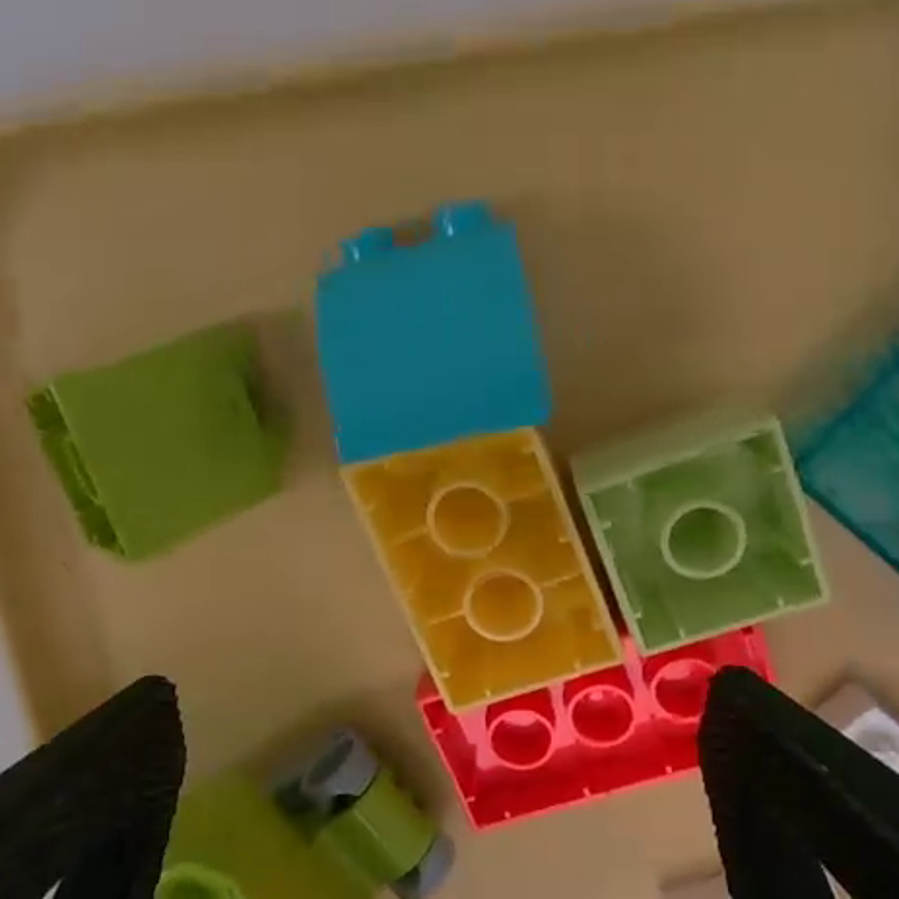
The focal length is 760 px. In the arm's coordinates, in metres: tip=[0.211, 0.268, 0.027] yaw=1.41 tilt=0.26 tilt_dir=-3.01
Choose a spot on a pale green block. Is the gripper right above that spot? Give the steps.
Pale green block: at (651, 505)
Where the gripper would land: (460, 589)
Offset right in the image ≈ 0.032 m
Offset up in the image ≈ 0.015 m
Image right, in the arm's axes = (cos(yaw), sin(yaw)) = (cos(1.41), sin(1.41)) = (0.160, 0.987)
Image up, in the arm's axes = (-sin(yaw), cos(yaw)) = (-0.987, 0.160)
Move = offset right × image right + offset up × image up = 0.032 × (0.160, 0.987) + 0.015 × (-0.987, 0.160) = (-0.010, 0.034) m
Target = tip + move = (0.211, 0.268) + (-0.010, 0.034) = (0.201, 0.302) m
Length of the move = √((-0.010)² + 0.034²) = 0.035 m
Lined up (within 0.02 m)? 0.035 ≥ 0.02, so no
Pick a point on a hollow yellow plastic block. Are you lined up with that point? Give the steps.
Hollow yellow plastic block: at (461, 517)
Where the gripper would land: (460, 589)
Offset right in the image ≈ 0.000 m
Offset up in the image ≈ 0.012 m
Image right, in the arm's axes = (cos(yaw), sin(yaw)) = (cos(1.41), sin(1.41)) = (0.160, 0.987)
Image up, in the arm's axes = (-sin(yaw), cos(yaw)) = (-0.987, 0.160)
Move = offset right × image right + offset up × image up = 0.000 × (0.160, 0.987) + 0.012 × (-0.987, 0.160) = (-0.012, 0.002) m
Target = tip + move = (0.211, 0.268) + (-0.012, 0.002) = (0.199, 0.270) m
Length of the move = √((-0.012)² + 0.002²) = 0.012 m
Lined up (within 0.02 m)? 0.012 < 0.02, so yes
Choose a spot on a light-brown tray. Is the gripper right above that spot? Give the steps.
Light-brown tray: at (193, 140)
Where the gripper would land: (460, 589)
Offset right in the image ≈ -0.051 m
Offset up in the image ≈ 0.079 m
Image right, in the arm's axes = (cos(yaw), sin(yaw)) = (cos(1.41), sin(1.41)) = (0.160, 0.987)
Image up, in the arm's axes = (-sin(yaw), cos(yaw)) = (-0.987, 0.160)
Move = offset right × image right + offset up × image up = -0.051 × (0.160, 0.987) + 0.079 × (-0.987, 0.160) = (-0.086, -0.038) m
Target = tip + move = (0.211, 0.268) + (-0.086, -0.038) = (0.125, 0.230) m
Length of the move = √((-0.086)² + (-0.038)²) = 0.094 m
Lined up (within 0.02 m)? 0.094 ≥ 0.02, so no
